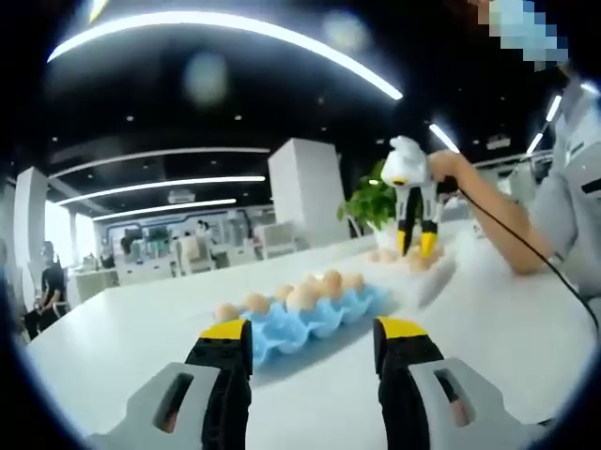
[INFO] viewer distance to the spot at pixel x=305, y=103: 2733 millimeters.
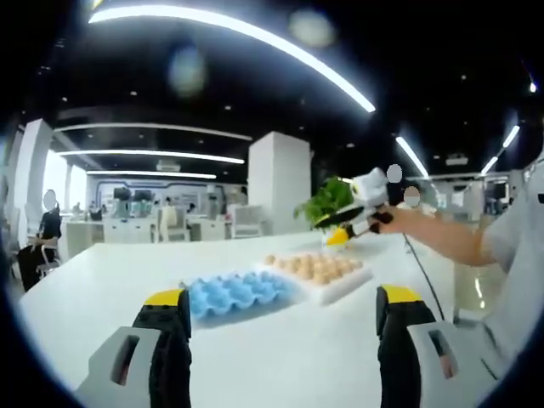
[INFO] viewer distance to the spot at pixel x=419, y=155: 4192 millimeters.
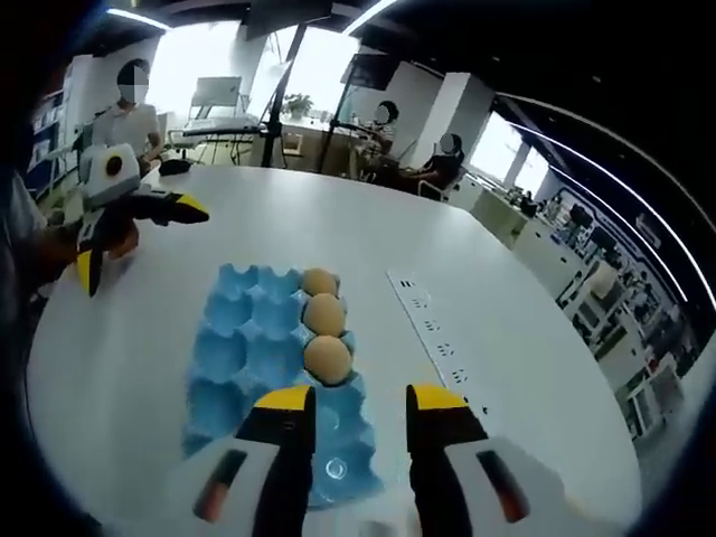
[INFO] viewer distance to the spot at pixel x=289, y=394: 96 millimeters.
